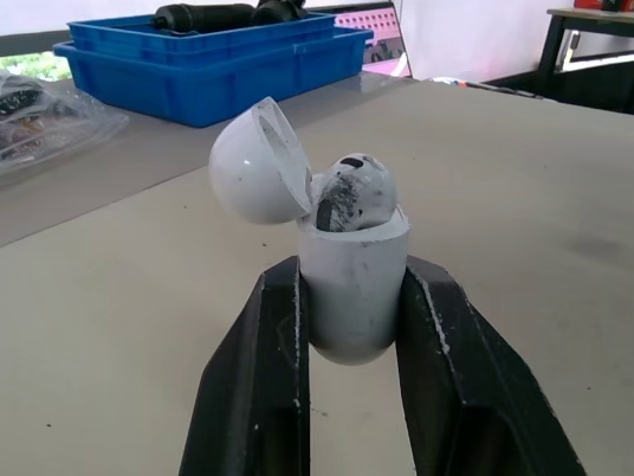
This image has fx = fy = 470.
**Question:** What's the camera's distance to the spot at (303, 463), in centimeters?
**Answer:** 6.2

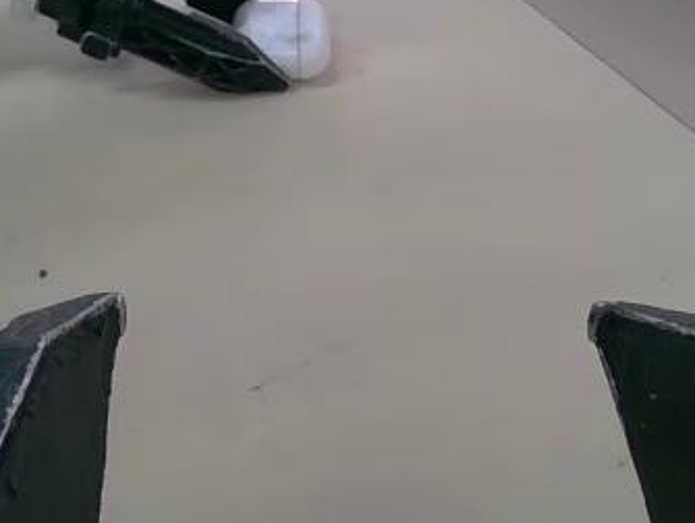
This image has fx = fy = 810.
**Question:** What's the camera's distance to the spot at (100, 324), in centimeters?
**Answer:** 9.1

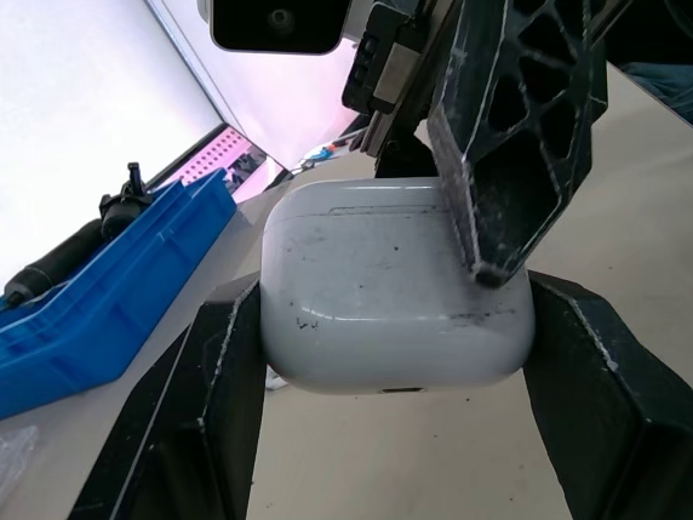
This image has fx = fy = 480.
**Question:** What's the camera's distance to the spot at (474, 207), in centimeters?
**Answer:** 6.9

